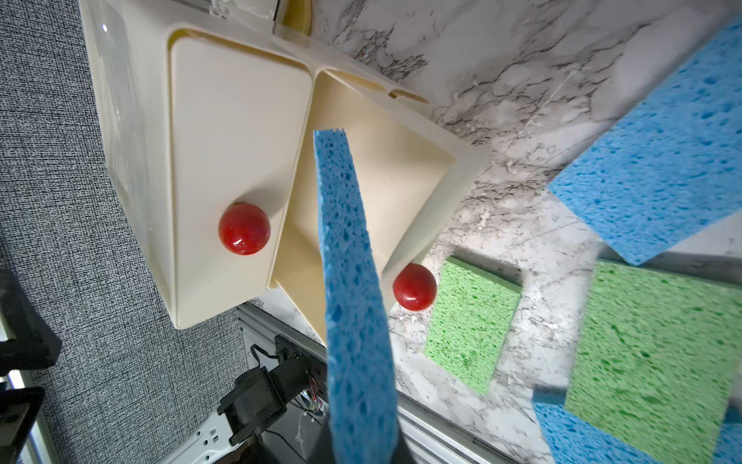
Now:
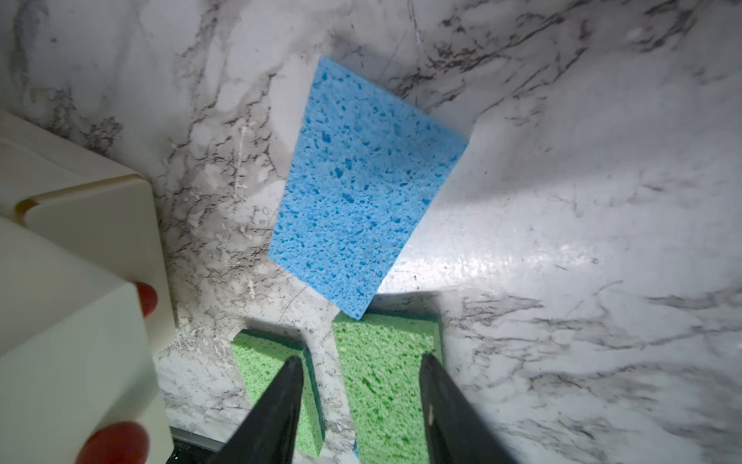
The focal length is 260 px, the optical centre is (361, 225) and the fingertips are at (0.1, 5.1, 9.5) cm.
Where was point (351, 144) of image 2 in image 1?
[741, 88]
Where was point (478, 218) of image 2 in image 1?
out of view
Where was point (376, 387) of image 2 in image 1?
[629, 336]
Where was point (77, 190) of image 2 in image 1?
[409, 97]
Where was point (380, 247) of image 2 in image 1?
[722, 194]
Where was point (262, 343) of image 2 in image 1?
[478, 270]
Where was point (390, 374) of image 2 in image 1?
[660, 327]
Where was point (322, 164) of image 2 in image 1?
[688, 104]
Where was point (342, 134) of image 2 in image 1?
[733, 78]
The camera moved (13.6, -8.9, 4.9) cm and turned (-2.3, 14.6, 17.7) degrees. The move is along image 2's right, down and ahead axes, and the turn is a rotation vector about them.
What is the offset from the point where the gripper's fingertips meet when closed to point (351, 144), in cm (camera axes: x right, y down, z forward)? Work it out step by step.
In image 1: (741, 88)
Lens distortion: small
Without the rotation = (741, 88) rotated by (2.3, -14.6, -17.7) degrees = (551, 32)
Disparity in x = 551 - 351 = 200 px
Pixels from centre = 551 - 361 = 190 px
Depth = (focal length * move right - pixels from centre * move ahead) / disparity = (260 * 13.6 - 190 * 4.9) / 200 = (3536 - 931) / 200 = 2605 / 200 = 13.0 cm
Right of the camera ≈ -0.5 cm
Down from the camera ≈ -3.8 cm
Offset = (right, down, depth) - fingertips = (-0.5, -3.8, 13.0) - (0.1, 5.1, 9.5) = (-0.6, -8.9, 3.5) cm
Would the fingertips close on that exact spot? no
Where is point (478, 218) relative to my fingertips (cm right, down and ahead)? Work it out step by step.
In image 1: out of view, so can't triangulate
Depth by eye ≈ 12.9 cm
Right of the camera = (x - centre x) * depth / focal length = (478 - 361) * 12.9 / 260 = 5.8 cm
Down from the camera = (y - centre y) * depth / focal length = (218 - 225) * 12.9 / 260 = -0.3 cm
Offset = (right, down, depth) - fingertips = (5.8, -0.3, 12.9) - (0.1, 5.1, 9.5) = (5.7, -5.4, 3.4) cm
Would the fingertips close on that exact spot? no
